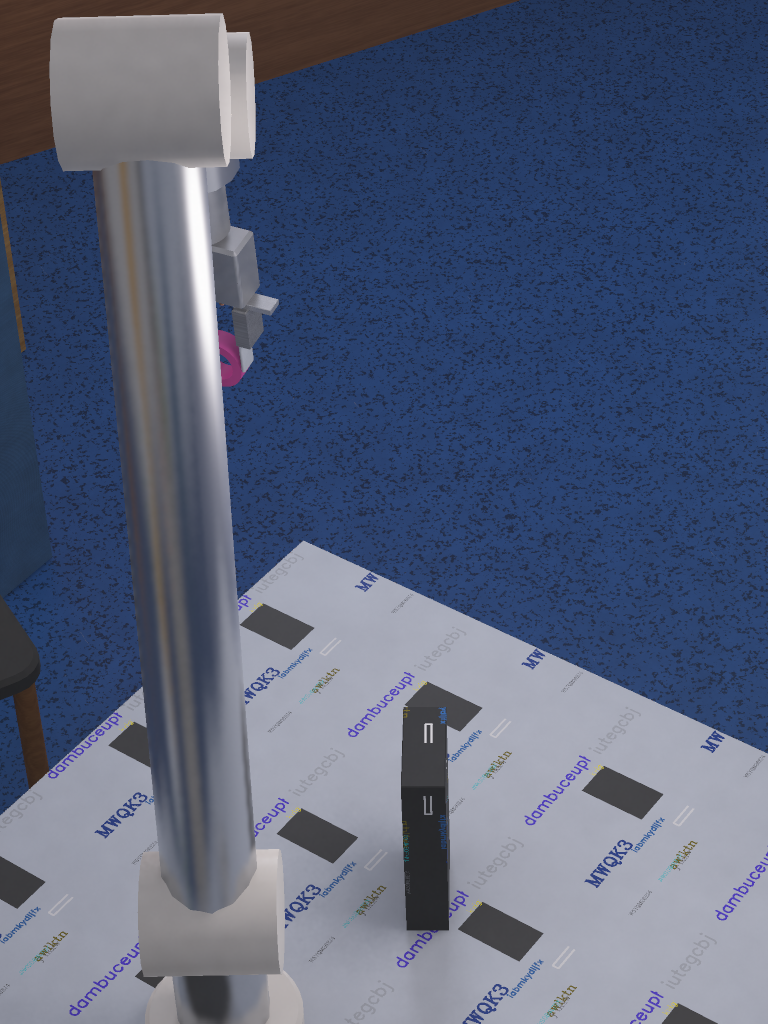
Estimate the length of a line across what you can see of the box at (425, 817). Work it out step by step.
Physical span ≈ 3.8 cm
Endpoints: (402, 819), (448, 817)
Span in pixels = √((448 - 402)² + (819 - 817)²) = 46 px
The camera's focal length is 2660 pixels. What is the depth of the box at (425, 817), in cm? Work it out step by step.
Depth = focal length · physical span / span in pixels = 2660 · 3.8 / 46 = 219.7 cm
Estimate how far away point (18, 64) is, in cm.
468.9
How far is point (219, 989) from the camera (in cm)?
211.4
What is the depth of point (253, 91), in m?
2.15
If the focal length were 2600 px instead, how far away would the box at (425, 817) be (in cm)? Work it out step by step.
Depth = focal length · physical span / span in pixels = 2600 · 3.8 / 46 = 214.8 cm
